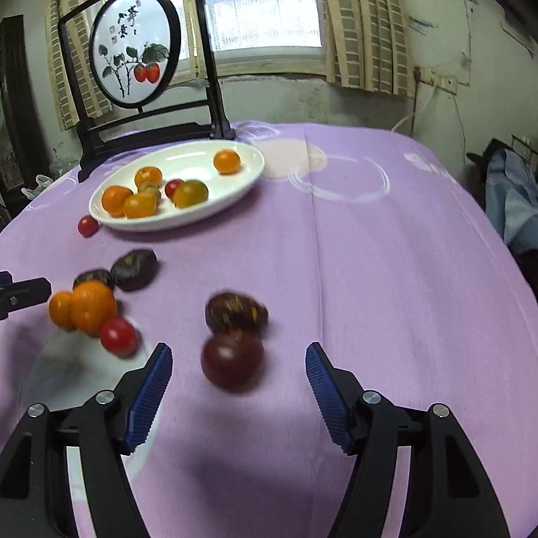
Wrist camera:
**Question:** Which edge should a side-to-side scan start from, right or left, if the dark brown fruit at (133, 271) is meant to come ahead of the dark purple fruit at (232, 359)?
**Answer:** left

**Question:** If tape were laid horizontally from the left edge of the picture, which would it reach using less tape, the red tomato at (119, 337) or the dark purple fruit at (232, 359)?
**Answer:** the red tomato

